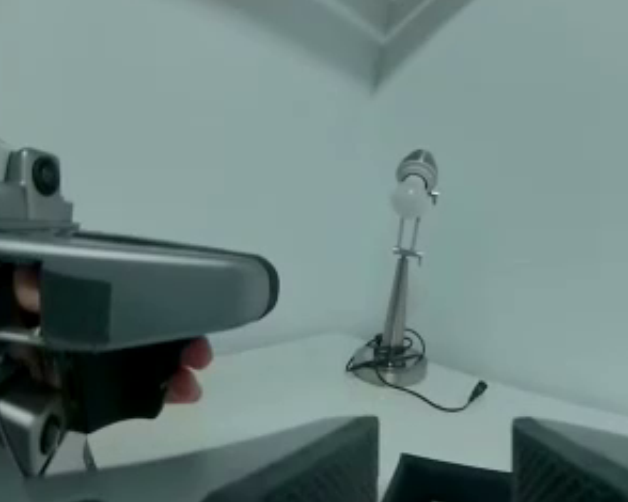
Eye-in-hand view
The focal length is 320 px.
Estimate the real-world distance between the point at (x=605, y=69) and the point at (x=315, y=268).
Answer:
31 inches
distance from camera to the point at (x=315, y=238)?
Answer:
32 inches
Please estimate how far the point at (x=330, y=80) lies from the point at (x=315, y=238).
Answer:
16 inches
